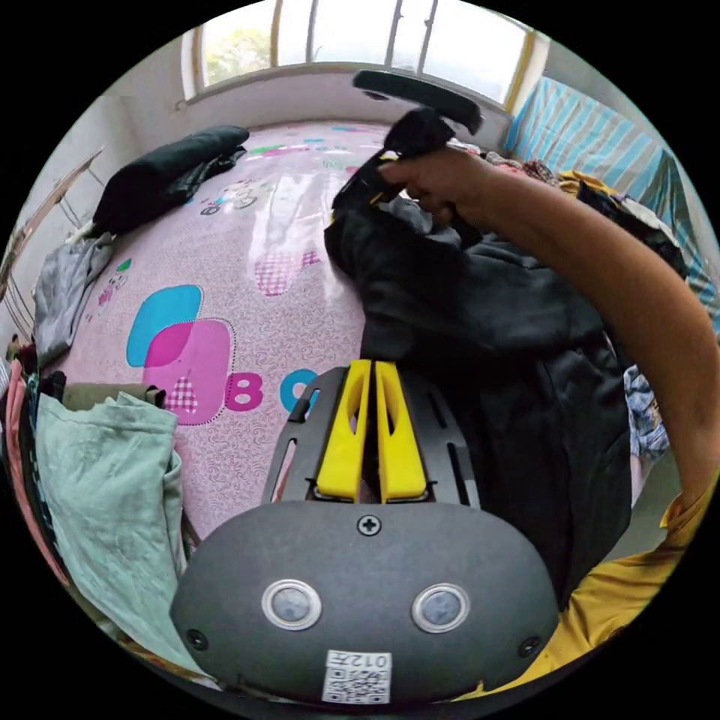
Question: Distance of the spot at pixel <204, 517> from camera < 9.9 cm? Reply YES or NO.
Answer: NO

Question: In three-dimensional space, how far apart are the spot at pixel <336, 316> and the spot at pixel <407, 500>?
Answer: 20.1 cm

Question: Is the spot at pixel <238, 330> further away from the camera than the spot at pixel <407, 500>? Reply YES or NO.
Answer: YES

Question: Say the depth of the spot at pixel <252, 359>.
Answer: 21.3 cm

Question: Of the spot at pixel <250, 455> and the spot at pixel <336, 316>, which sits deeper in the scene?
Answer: the spot at pixel <336, 316>

